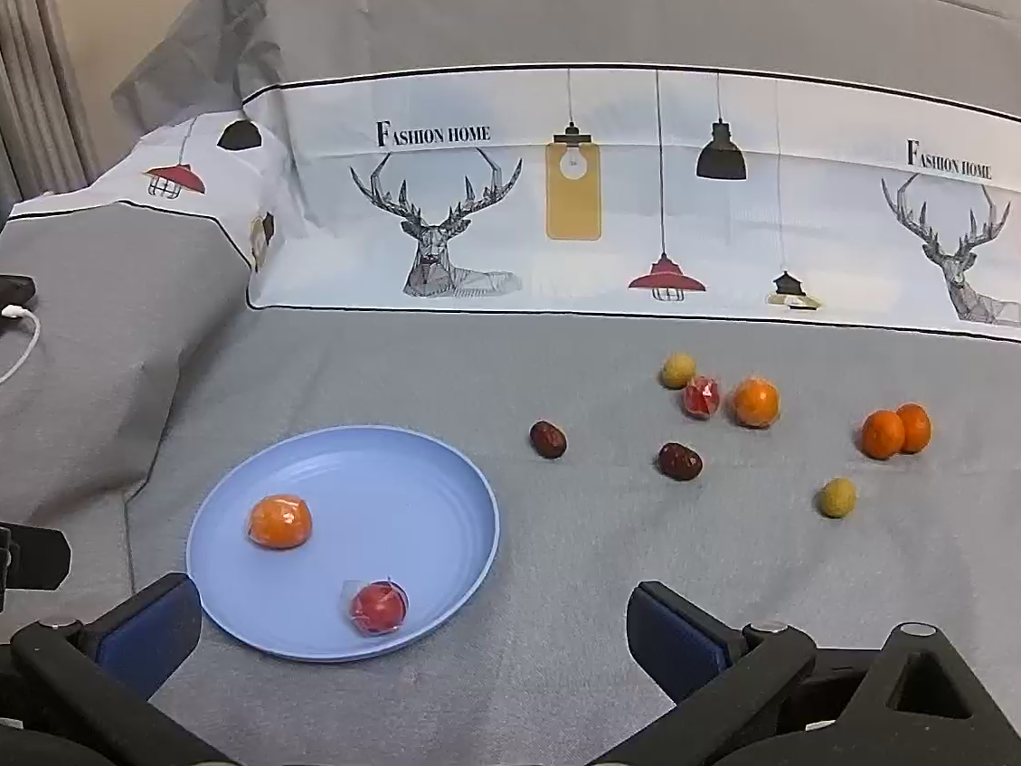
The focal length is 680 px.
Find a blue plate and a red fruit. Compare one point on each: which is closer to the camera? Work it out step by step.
Blue plate: at (402, 511), depth: about 44.6 cm
Red fruit: at (377, 609), depth: about 36.5 cm
Depths: 36.5 < 44.6
Answer: red fruit
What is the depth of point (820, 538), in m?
0.380
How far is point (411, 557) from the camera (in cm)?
41.7
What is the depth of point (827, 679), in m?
0.076
